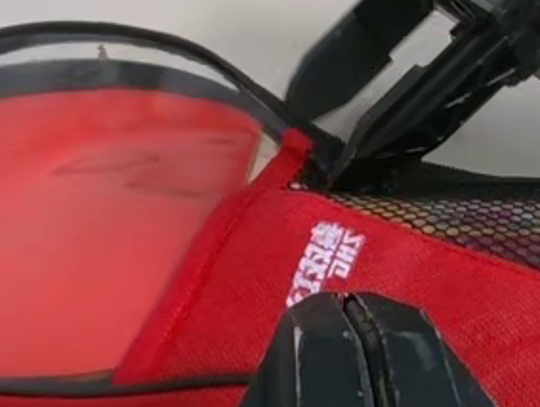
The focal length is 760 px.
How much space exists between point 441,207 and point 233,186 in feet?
0.235

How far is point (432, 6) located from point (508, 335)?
0.422ft

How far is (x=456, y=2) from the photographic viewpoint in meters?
0.236

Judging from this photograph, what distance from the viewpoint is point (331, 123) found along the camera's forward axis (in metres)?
0.290

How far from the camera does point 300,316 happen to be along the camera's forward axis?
0.275 feet

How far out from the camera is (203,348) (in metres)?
0.199

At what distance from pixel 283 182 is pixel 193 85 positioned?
0.075m

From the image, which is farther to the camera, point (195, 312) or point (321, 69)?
point (321, 69)

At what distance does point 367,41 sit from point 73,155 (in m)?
0.116

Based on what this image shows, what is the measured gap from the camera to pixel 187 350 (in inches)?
7.87

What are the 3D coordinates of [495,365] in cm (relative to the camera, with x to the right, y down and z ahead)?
(5.8, 4.2, 19.0)

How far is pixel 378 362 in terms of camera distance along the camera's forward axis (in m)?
0.074

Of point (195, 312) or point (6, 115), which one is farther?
point (6, 115)

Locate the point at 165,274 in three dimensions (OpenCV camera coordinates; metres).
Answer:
(-0.032, 0.022, 0.231)

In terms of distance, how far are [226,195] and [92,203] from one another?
0.151 feet

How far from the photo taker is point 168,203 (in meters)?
0.257

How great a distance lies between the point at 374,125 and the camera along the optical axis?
25.0cm

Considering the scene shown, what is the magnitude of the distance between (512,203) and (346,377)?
0.587 ft

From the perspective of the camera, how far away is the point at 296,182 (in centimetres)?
25.7

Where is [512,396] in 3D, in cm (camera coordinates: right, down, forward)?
(6.0, 4.8, 18.3)
